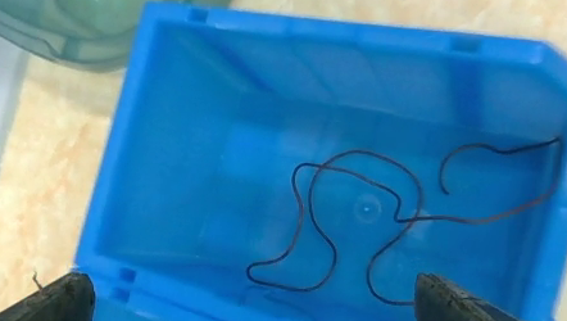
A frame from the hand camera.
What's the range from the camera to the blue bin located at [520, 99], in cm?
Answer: About 27.0cm
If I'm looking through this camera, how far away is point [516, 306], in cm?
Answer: About 28.6cm
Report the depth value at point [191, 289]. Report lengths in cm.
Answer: About 26.7cm
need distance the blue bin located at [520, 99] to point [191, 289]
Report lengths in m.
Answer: About 0.181m
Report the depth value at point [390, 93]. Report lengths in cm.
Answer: About 32.0cm
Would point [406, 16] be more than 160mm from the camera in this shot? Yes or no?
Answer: Yes
